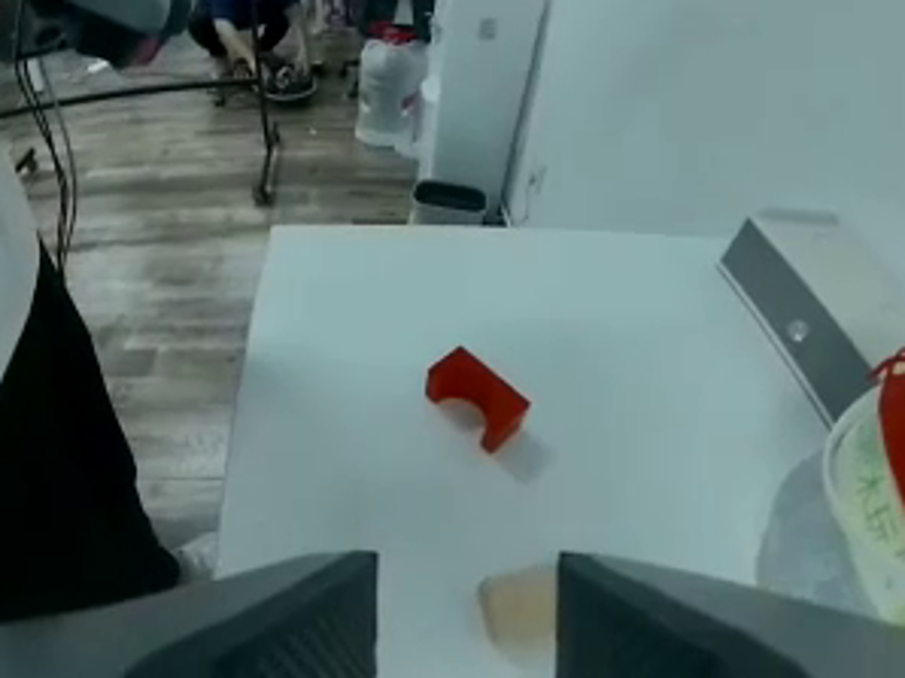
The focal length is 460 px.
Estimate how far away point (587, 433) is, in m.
0.299
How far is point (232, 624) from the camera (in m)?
0.061
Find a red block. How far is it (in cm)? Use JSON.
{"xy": [475, 393], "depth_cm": 29.3}
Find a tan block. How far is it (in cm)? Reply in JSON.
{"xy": [520, 606], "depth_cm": 19.7}
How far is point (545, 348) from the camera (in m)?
0.346
